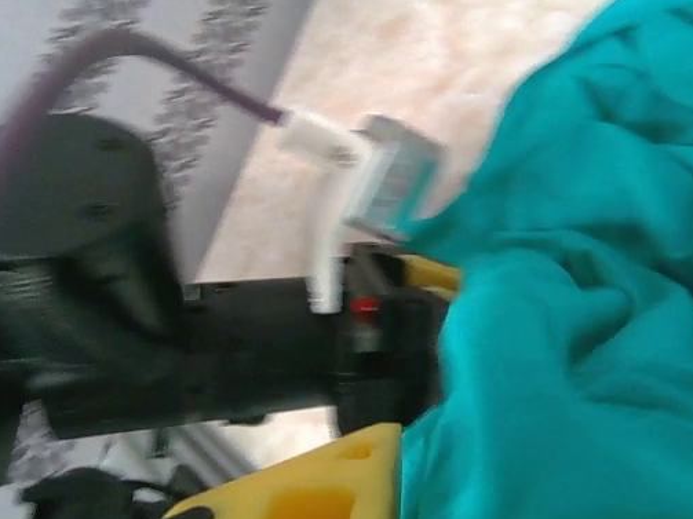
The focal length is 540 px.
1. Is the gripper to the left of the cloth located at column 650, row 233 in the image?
yes
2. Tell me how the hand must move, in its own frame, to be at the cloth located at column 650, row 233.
9.7 cm to the right, then 2.0 cm down, then 13.5 cm forward
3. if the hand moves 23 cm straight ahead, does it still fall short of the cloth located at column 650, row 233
no
